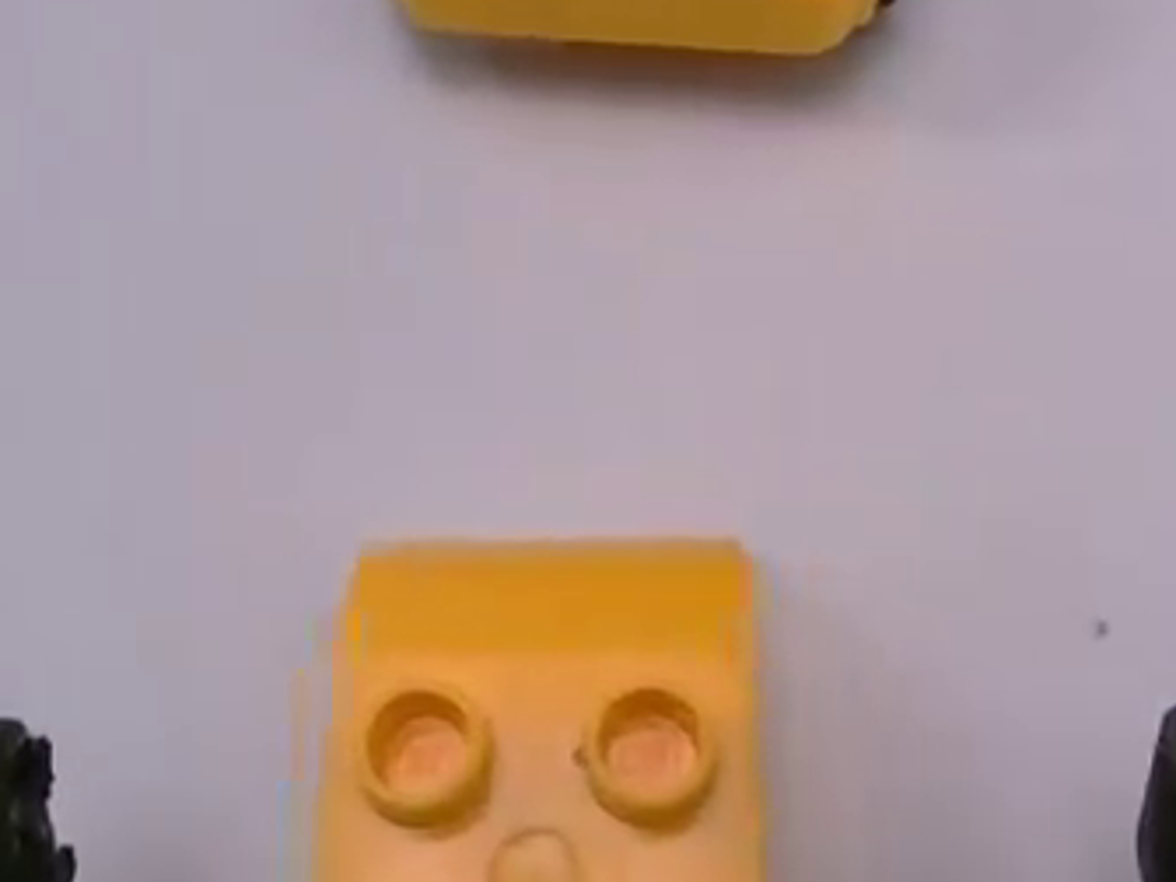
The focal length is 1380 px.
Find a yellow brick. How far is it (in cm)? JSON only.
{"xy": [533, 880], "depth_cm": 9.2}
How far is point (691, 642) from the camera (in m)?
0.102
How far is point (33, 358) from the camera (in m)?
0.147
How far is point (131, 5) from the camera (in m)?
0.177
